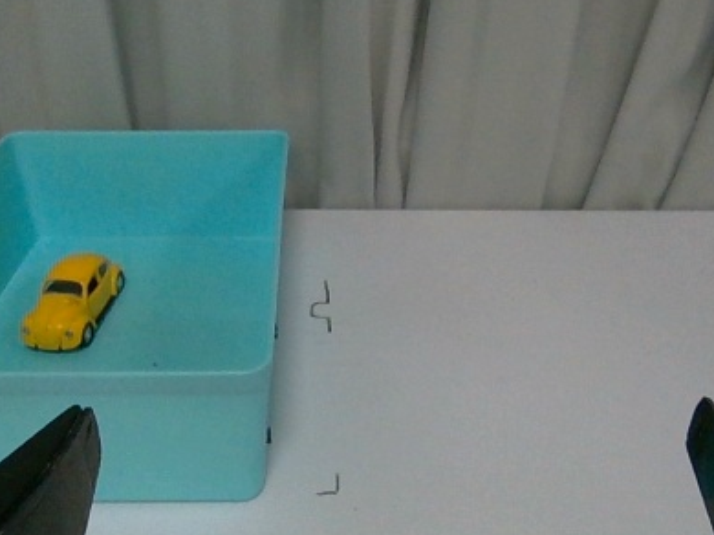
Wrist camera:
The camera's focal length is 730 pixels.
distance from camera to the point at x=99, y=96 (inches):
23.1
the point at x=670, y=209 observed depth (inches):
29.2
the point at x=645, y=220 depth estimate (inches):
28.5
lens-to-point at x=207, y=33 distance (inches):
22.7
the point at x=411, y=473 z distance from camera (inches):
17.0
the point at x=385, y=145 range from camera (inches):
24.7
